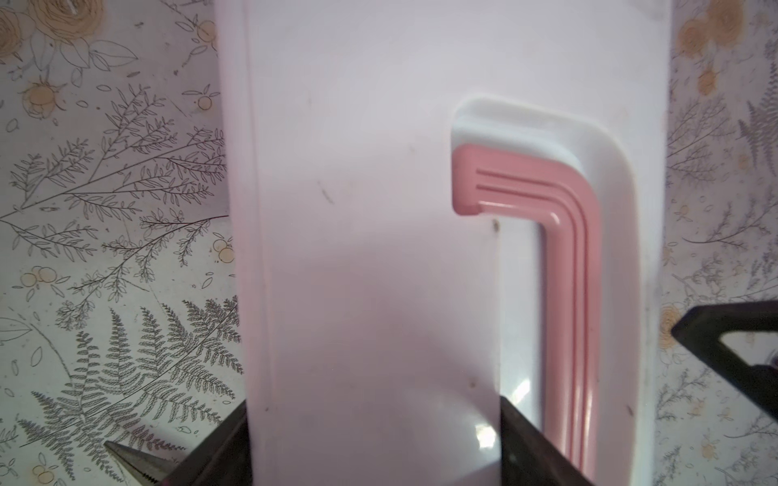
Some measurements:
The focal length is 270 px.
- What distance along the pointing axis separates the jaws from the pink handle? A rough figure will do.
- 2cm
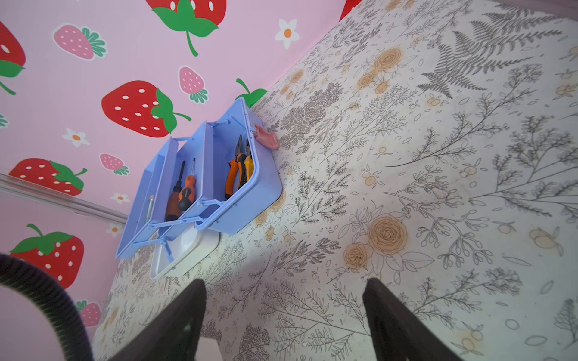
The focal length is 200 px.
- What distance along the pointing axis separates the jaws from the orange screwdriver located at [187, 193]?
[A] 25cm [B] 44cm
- [A]
